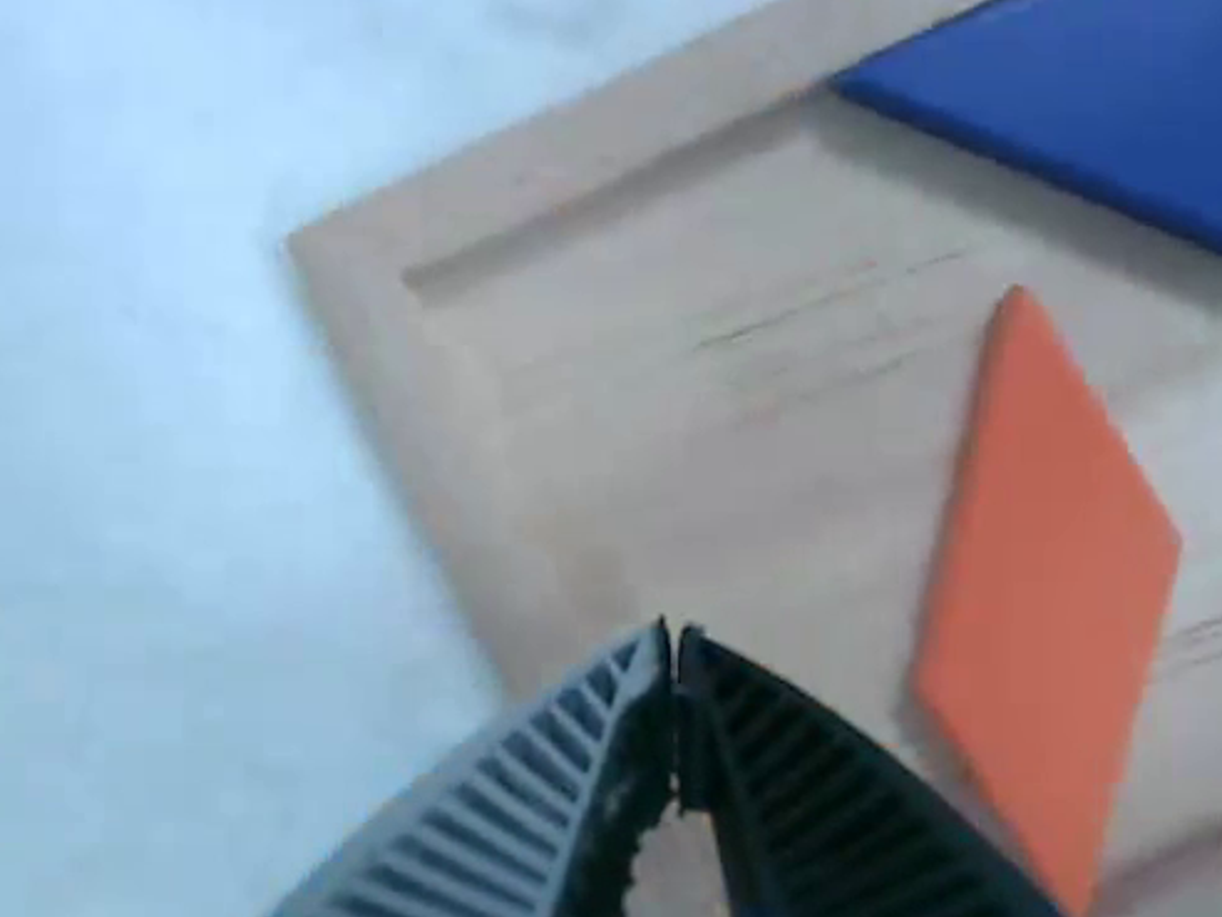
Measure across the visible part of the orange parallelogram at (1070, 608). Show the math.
True size ≈ 2.9 cm
Opposite edges: (926, 575), (1161, 630)
Apparent size = sqrt((1161 - 926)^2 + (630 - 575)^2) = 241 px
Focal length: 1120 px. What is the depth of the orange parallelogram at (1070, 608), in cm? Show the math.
Depth = focal length * true size / apparent size = 1120 * 2.9 / 241 = 13.5 cm
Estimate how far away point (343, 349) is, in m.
0.131
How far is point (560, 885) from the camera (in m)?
0.088
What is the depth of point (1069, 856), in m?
0.136
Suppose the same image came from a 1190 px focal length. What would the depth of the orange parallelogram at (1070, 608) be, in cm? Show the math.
Depth = focal length * true size / apparent size = 1190 * 2.9 / 241 = 14.3 cm
